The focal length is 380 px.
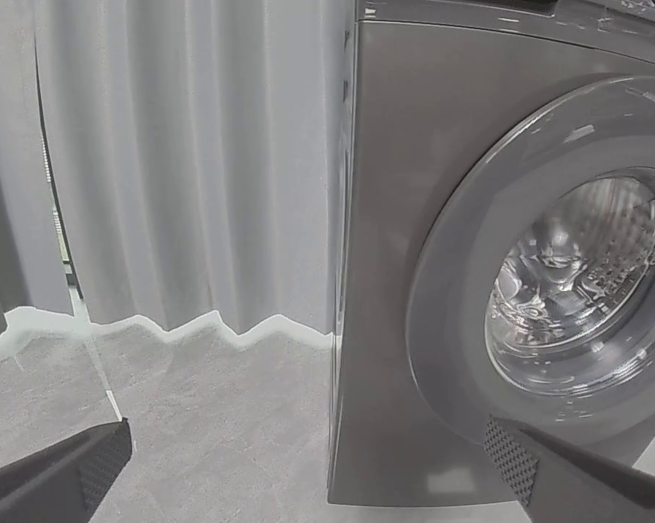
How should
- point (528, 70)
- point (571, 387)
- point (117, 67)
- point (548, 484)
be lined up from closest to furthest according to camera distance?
point (548, 484)
point (528, 70)
point (571, 387)
point (117, 67)

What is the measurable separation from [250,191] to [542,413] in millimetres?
714

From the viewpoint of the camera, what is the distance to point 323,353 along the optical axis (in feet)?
3.24

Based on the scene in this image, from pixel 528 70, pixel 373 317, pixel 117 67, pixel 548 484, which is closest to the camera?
pixel 548 484

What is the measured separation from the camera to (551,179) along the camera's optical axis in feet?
1.03

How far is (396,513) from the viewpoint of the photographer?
603 mm

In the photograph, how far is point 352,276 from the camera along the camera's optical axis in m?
0.39

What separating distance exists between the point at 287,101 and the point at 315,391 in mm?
656

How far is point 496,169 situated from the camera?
0.30m

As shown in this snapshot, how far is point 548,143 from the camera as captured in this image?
291 mm

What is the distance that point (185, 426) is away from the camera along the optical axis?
2.436ft

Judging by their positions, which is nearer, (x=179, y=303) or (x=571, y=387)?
(x=571, y=387)

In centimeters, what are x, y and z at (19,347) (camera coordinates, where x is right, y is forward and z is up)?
(-86.5, 86.8, -26.1)

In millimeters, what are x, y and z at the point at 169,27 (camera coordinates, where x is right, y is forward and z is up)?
(-346, 707, 520)

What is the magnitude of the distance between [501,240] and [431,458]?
35.8cm

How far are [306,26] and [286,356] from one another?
2.558 feet

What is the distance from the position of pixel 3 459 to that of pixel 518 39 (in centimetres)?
107.1

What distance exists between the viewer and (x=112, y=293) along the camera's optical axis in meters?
0.96

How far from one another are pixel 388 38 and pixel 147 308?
0.96 metres

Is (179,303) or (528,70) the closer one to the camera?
(528,70)

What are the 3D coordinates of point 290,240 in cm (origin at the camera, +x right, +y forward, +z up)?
(-8.6, 90.1, 5.0)

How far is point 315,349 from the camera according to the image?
1001mm

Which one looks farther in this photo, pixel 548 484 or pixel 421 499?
pixel 421 499
